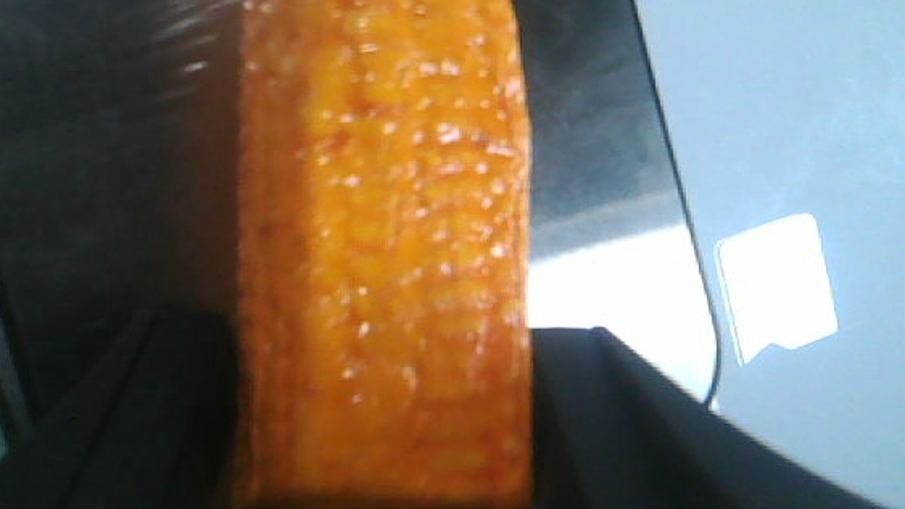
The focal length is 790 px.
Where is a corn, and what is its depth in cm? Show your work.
Position in the image: (384, 148)
Endpoints: (240, 225), (527, 225)
Apparent span = 527 - 240 = 287 px
Real span ≈ 3.8 cm
Distance = focal length * real span / apparent span = 790 * 3.8 / 287 = 10.5 cm
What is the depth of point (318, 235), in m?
0.095
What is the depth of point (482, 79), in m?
0.105
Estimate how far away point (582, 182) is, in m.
0.166
